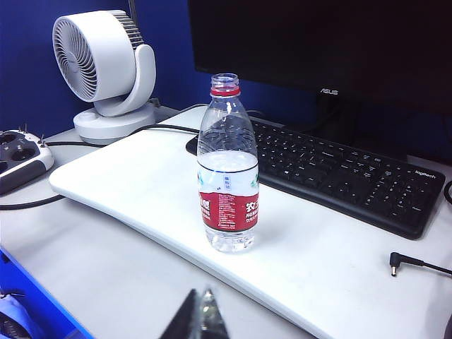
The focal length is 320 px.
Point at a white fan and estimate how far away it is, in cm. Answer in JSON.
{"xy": [106, 70], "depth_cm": 71.9}
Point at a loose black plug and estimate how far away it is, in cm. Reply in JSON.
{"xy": [397, 260], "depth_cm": 38.6}
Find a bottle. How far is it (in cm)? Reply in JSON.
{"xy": [227, 166], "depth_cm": 35.9}
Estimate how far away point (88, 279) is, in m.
0.44
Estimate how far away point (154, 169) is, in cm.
60.6
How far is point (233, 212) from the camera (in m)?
0.39
